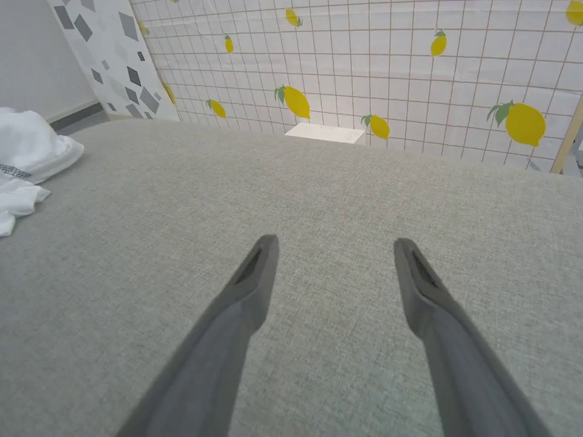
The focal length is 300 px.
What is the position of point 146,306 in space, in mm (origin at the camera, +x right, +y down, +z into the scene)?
(-75, 46, 163)

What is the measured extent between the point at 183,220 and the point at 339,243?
11.4 centimetres

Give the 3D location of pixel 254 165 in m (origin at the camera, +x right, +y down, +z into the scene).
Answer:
(-0.033, -0.048, 0.275)

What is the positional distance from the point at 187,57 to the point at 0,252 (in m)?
0.97

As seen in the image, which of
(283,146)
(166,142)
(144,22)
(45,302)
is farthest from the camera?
(144,22)

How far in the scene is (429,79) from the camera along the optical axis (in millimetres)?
643

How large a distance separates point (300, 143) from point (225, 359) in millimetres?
265

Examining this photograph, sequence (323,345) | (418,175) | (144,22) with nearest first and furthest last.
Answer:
1. (323,345)
2. (418,175)
3. (144,22)

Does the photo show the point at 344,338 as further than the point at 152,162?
No

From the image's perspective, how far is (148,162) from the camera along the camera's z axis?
0.31m

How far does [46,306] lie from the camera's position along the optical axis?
0.18 meters

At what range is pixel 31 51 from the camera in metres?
1.55

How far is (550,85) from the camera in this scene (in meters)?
0.52

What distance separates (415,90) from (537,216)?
0.60 meters

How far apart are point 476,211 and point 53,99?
215.0 centimetres

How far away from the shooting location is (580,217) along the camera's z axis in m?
0.17

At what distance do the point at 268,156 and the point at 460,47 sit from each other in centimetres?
55.2

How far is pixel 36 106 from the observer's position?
5.355 feet

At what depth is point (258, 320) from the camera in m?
0.08

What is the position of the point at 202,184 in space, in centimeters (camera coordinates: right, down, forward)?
(-7.3, -2.9, 25.7)

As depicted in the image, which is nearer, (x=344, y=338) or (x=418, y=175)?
(x=344, y=338)

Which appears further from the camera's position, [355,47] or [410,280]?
[355,47]

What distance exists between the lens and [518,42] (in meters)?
0.51
